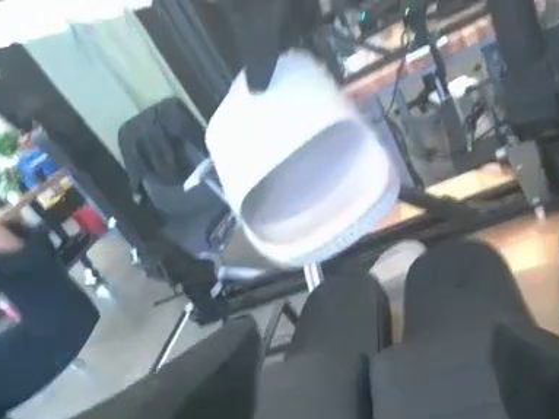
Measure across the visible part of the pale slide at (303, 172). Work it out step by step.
Physical size ≈ 12.9 cm
Opposite edges: (241, 72), (349, 245)
Size in the image = √((349 − 241)² + (245 − 72)²) = 204 px
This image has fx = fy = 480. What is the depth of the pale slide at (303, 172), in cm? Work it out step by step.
Distance = focal length × physical size / size in the image = 480 × 12.9 / 204 = 30.4 cm
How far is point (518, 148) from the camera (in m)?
0.752
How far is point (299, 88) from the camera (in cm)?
28.3
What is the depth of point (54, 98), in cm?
243.9
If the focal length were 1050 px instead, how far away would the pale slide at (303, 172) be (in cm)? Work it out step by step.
Distance = focal length × physical size / size in the image = 1050 × 12.9 / 204 = 66.4 cm
